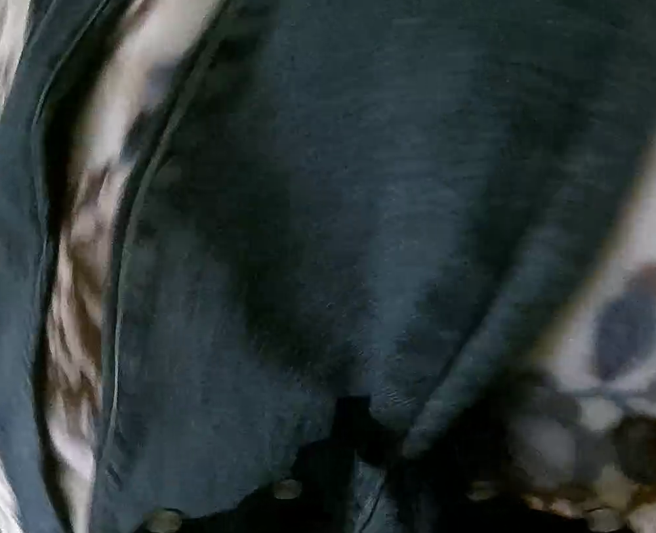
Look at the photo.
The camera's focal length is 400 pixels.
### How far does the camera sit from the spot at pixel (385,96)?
7.8 centimetres.

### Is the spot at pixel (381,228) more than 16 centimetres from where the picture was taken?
no

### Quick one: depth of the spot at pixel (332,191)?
The spot at pixel (332,191) sits about 8.5 centimetres away.

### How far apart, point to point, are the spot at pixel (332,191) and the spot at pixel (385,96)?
Roughly 2.3 centimetres in a straight line.

